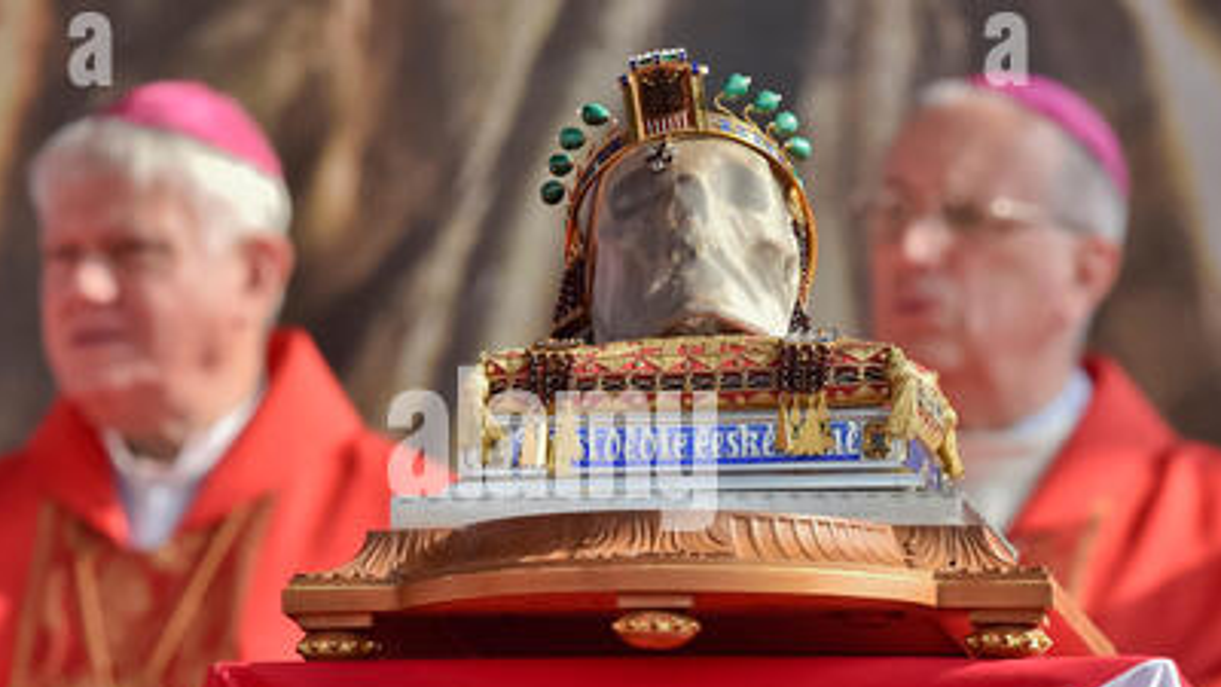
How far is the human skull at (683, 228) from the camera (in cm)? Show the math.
Endpoints: (590, 240), (799, 240)
Physical span: about 25.5 cm
Apparent span = 799 - 590 = 209 px
Focal length: about 3850 px
Distance from the camera = focal length * physical span / apparent span = 3850 * 25.5 / 209 = 469.7 cm
